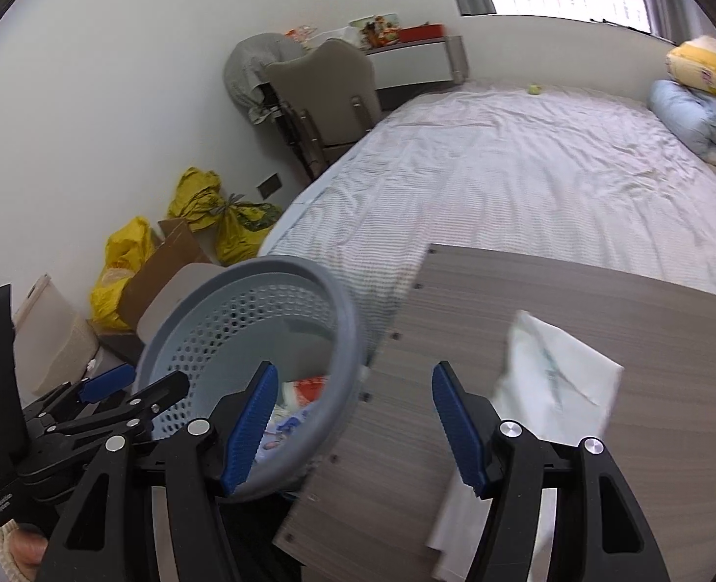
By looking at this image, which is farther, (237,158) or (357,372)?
(237,158)

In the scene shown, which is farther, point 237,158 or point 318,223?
point 237,158

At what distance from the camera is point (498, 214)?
17.85 inches

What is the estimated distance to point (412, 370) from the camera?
0.224 metres

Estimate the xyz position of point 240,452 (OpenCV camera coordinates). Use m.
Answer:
(-0.034, 0.046, 0.074)

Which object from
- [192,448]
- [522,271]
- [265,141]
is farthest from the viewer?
[265,141]

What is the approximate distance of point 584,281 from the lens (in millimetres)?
219

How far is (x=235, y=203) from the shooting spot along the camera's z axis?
4.012ft

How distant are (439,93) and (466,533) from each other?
1.405 m

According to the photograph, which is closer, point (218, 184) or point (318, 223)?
point (318, 223)

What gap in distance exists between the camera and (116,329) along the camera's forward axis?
28.10 inches

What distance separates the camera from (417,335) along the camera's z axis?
245 millimetres

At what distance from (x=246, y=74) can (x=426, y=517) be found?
1.510 meters

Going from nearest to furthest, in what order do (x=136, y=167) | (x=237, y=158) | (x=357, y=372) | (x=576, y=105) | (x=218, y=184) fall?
(x=357, y=372) → (x=576, y=105) → (x=136, y=167) → (x=218, y=184) → (x=237, y=158)

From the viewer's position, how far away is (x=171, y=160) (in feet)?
3.432

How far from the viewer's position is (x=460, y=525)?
0.136m

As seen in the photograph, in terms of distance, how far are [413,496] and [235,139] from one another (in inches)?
63.10

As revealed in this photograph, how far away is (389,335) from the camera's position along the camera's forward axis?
25.3 centimetres

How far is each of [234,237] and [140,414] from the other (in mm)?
1257

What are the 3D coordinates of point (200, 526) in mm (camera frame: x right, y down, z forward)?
(-32, 47, 40)

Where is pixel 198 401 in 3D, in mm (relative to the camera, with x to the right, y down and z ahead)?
(-212, 145, 341)

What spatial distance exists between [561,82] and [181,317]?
1.777m

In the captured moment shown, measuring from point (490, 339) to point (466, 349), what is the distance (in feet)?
0.069
